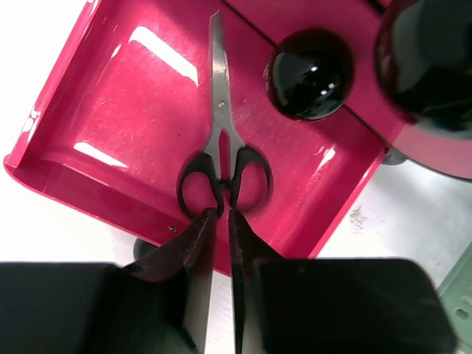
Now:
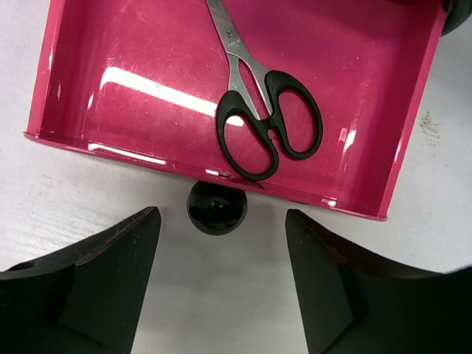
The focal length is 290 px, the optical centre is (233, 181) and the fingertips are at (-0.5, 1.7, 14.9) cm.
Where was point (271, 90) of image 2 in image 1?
[240, 160]
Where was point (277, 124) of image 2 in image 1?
[234, 185]
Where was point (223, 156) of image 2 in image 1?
[178, 202]
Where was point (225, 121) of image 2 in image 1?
[187, 174]
